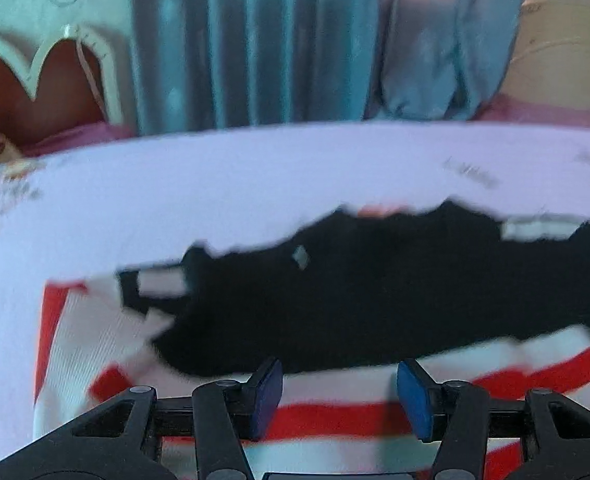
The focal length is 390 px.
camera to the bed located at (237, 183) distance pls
33.3 cm.
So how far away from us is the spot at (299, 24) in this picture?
122.2 cm.
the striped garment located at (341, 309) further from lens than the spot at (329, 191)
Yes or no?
No.
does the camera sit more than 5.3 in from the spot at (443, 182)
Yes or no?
Yes.
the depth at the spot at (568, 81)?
139.2 cm.
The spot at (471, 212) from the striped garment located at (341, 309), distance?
14.7 cm.
